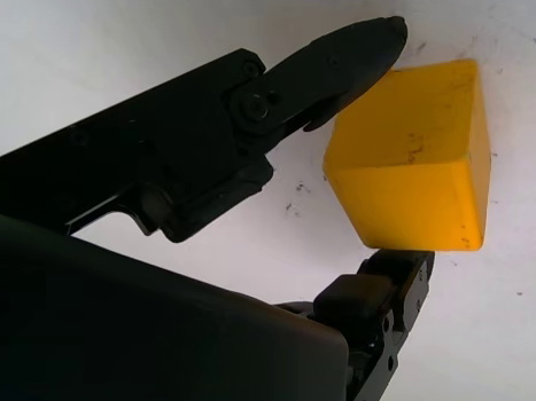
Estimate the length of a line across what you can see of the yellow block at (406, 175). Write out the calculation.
Real size ≈ 6.4 cm
Edge pixels: (404, 69), (409, 250)
Size in the image = sqrt((409 - 404)^2 + (250 - 69)^2) = 181 px
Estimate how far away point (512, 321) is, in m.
0.31
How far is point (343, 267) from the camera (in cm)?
31.0
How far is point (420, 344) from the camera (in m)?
0.39
